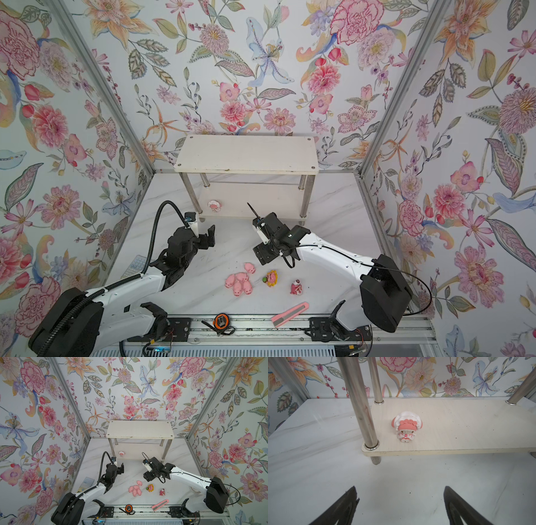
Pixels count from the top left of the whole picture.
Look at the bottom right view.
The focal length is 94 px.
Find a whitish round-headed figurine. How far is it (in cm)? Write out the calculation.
Location: (406, 426)
Endpoints: (398, 431), (420, 418)
Size in the image = √((420 - 398)² + (431 - 418)²) = 26 px
Actual size ≈ 4.6 cm
Distance from the camera = focal length × actual size / size in the image = 94 × 4.6 / 26 = 16.6 cm
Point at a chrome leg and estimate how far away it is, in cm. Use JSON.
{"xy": [362, 407], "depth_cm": 13.2}
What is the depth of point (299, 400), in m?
0.427
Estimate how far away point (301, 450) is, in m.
0.256
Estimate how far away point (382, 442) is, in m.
0.202
